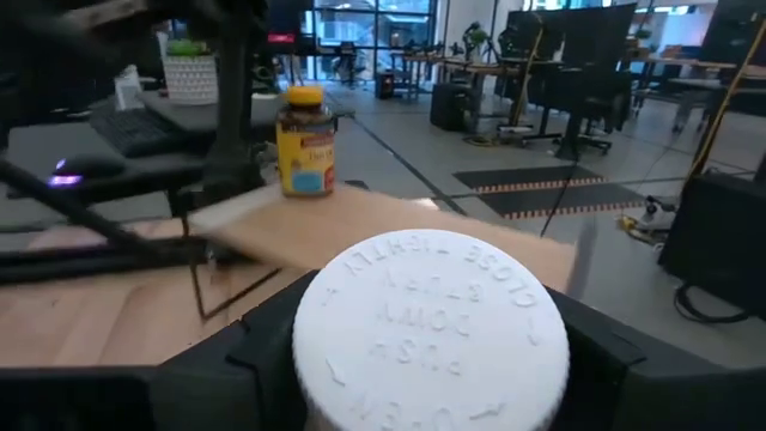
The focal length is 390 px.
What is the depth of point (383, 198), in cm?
51.1
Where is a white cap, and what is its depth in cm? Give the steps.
Position in the image: (432, 346)
Opposite edges: (293, 330), (564, 330)
Size in the image = 564 - 293 = 271 px
Actual size ~ 4.9 cm
Depth = focal length * actual size / size in the image = 390 * 4.9 / 271 = 7.1 cm
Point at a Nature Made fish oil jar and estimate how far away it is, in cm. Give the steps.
Position in the image: (304, 121)
Opposite edges: (305, 86), (305, 195)
Size in the image = 195 - 86 = 109 px
Actual size ~ 13.2 cm
Depth = focal length * actual size / size in the image = 390 * 13.2 / 109 = 47.2 cm
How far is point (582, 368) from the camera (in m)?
0.069
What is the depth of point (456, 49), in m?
5.317
